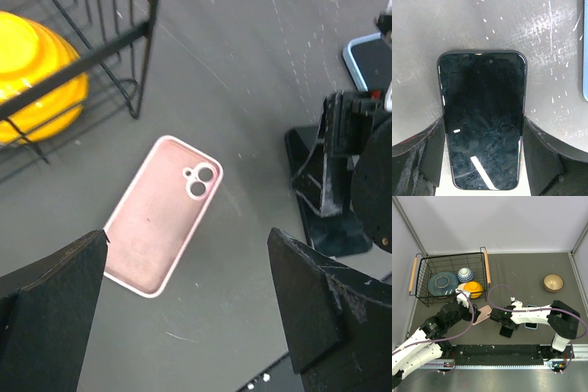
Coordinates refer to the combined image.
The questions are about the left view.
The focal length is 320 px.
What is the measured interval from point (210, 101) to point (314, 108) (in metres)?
0.122

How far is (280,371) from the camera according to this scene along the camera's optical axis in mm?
305

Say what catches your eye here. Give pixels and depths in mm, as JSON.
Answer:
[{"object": "yellow bowl", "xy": [8, 73], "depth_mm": 238}, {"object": "pink case", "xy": [163, 216], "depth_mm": 317}]

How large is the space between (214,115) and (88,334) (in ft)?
0.908

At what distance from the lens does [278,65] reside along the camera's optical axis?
0.378 meters

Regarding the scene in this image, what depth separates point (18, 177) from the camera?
30.1 centimetres

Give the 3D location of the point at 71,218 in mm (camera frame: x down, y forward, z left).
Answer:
(22, 302, 120)

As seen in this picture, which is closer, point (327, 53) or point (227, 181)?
point (227, 181)

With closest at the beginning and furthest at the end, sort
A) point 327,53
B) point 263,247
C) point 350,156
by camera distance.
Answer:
point 350,156 → point 263,247 → point 327,53

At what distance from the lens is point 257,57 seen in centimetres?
37.6

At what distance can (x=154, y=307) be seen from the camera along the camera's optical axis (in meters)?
0.299

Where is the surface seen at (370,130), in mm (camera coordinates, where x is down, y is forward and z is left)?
(-47, 232, -125)

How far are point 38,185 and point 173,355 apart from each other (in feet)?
0.678

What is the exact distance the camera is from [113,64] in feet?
1.123

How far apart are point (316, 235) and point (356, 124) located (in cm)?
13.0

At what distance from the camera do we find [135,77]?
1.127ft

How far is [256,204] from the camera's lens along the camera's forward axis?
1.108ft

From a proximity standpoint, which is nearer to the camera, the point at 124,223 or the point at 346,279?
the point at 346,279
